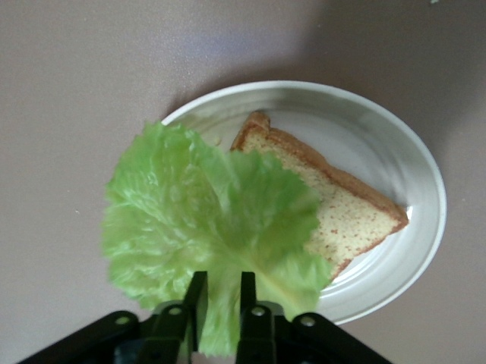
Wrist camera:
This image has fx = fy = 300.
Operator: From the wrist camera's view, toward which side should the bread slice at pixel (358, 216) be moved to get in line with the gripper?
Robot: Left.
Operator: Is the lettuce leaf at pixel (193, 208) to the left or right of the bread slice at pixel (358, 216) in the image?
Robot: Left.
Operator: With this view, which vertical direction should the gripper go to avoid bumping into the lettuce leaf at pixel (193, 208)?
Robot: Down.
